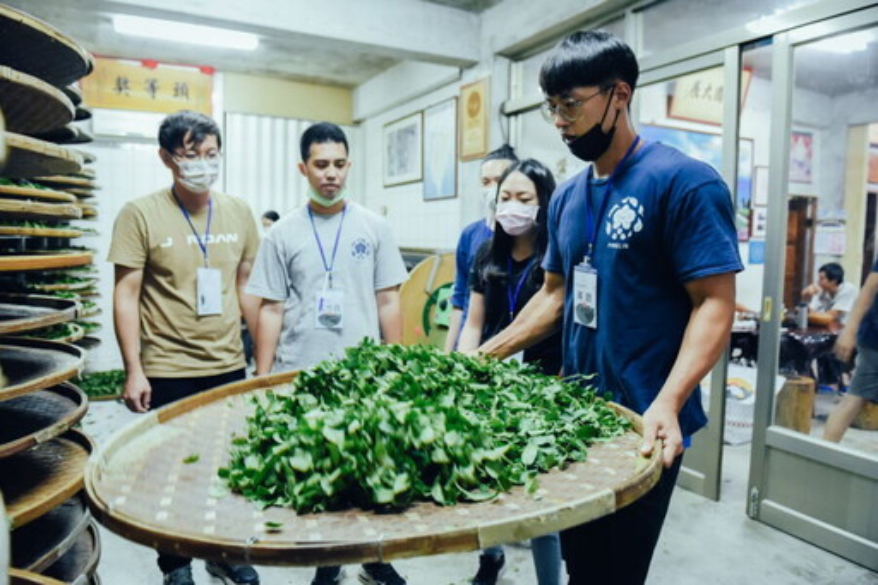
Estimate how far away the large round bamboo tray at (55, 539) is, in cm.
145.8
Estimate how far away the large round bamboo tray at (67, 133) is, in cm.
182.5
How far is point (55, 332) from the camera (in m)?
2.170
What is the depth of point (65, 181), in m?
2.312
